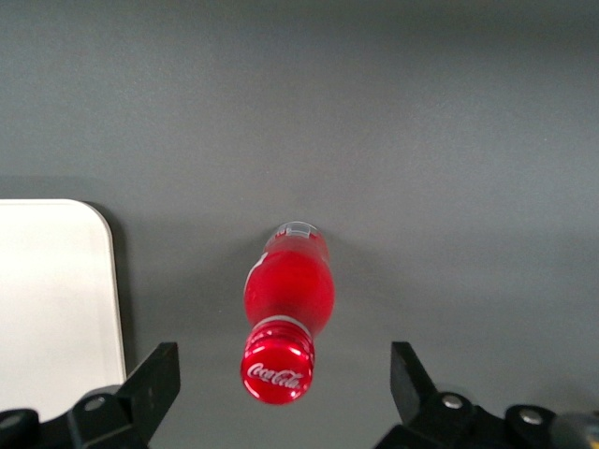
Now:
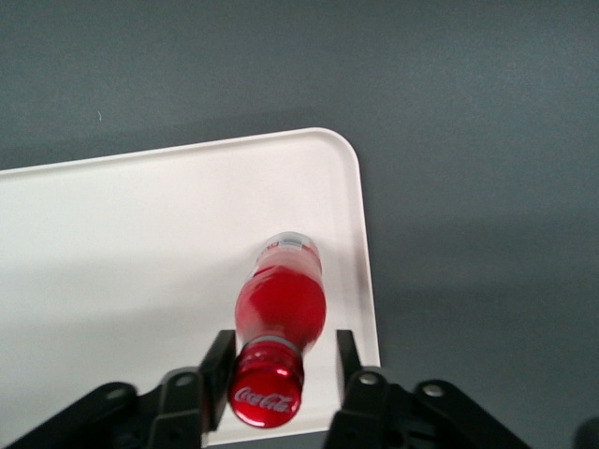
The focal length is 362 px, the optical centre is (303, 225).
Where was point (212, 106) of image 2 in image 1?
out of view
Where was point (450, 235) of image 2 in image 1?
[195, 317]
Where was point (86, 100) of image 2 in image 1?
out of view
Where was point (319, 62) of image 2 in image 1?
[72, 141]
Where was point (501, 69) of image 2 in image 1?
[248, 168]
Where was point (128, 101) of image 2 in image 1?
out of view
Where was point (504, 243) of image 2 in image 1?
[247, 332]
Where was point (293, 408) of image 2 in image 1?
moved
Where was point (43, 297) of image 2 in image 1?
out of view
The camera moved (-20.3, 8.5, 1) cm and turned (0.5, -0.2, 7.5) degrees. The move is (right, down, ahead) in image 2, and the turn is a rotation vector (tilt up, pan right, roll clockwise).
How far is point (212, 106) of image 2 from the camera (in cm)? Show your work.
Match in image 1: out of view, so can't triangulate
Estimated depth ~ 27.7 cm
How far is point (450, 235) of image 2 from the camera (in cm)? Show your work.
Match in image 1: (195, 317)
Lens distortion: small
With the camera's turn undone = (195, 317) rotated by (-0.5, 0.2, -7.5) degrees = (209, 334)
Disparity in x = 209 - 450 = -241 px
Pixels from centre = 209 - 303 = -94 px
Depth = (focal length * move right - pixels from centre * move ahead) / disparity = (362 * (-20.3) - (-94) * 1) / (-241) = (-7348.6 - (-94)) / (-241) = -7254.6 / (-241) = 30.1 cm
